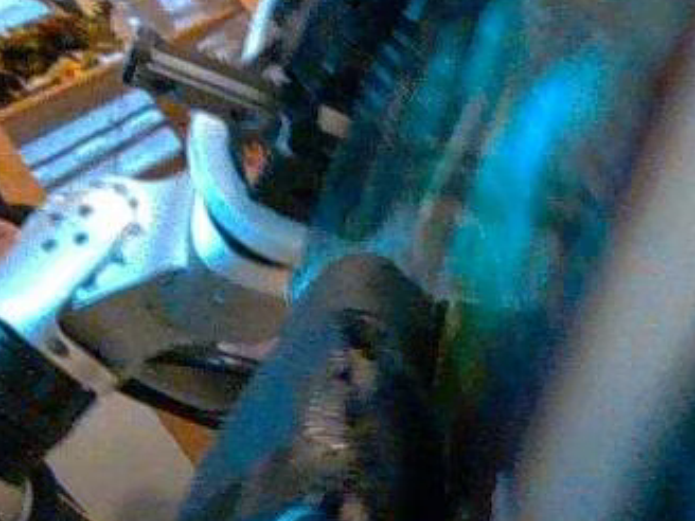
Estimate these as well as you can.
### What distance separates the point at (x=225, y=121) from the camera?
222 millimeters, roughly.

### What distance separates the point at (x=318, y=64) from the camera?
200 millimeters, roughly.

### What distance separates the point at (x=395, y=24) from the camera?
186 millimeters, roughly.

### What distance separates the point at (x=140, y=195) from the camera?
292 millimeters, roughly.

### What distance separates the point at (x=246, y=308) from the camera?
273 millimeters, roughly.

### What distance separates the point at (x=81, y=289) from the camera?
290 millimeters, roughly.

